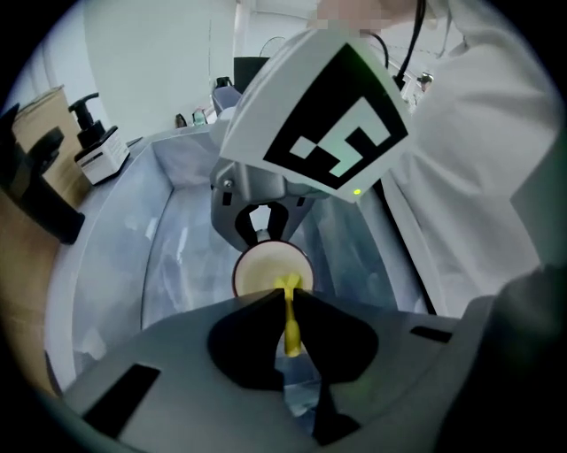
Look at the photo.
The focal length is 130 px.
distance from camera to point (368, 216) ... 14 centimeters
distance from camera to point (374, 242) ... 12 centimeters
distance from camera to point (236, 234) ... 14 centimeters
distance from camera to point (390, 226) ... 14 centimeters
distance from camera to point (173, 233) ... 23 centimeters
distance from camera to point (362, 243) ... 14 centimeters
